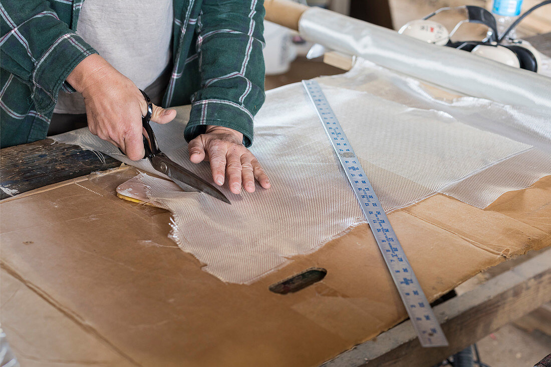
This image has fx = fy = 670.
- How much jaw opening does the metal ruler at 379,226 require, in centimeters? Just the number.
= 3.3
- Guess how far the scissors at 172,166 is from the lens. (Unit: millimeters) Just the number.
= 1295
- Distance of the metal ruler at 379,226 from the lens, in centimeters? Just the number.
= 119.8
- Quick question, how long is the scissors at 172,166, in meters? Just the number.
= 0.284
